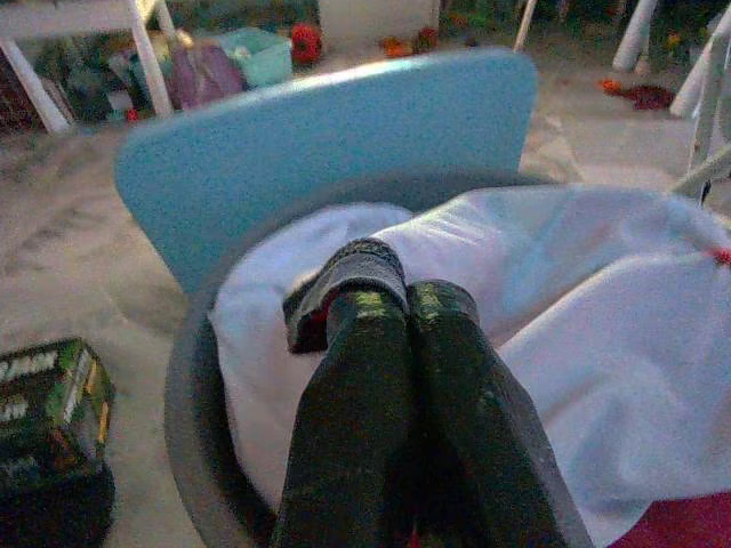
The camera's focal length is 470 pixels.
Checking pixel (73, 331) against pixel (351, 232), the one with less depth is pixel (351, 232).
As far as I can tell, pixel (232, 518) is 19.3 centimetres from the camera.
From the lens, pixel (152, 469) is about 81.0 centimetres away.
In this image, the depth of pixel (142, 405) is roughly 88.6 centimetres.
Between pixel (351, 232) and pixel (210, 446), the distance is 16.8 centimetres.
